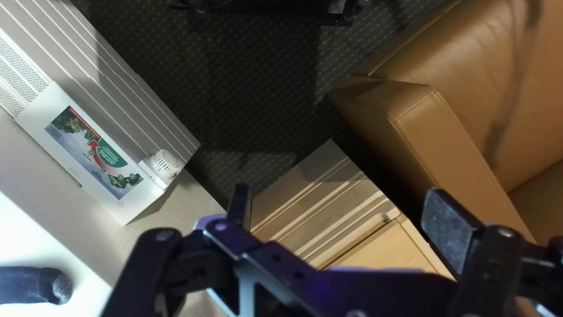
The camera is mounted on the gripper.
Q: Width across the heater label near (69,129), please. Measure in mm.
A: approximately 77 millimetres
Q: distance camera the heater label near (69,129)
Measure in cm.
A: approximately 66.5 centimetres
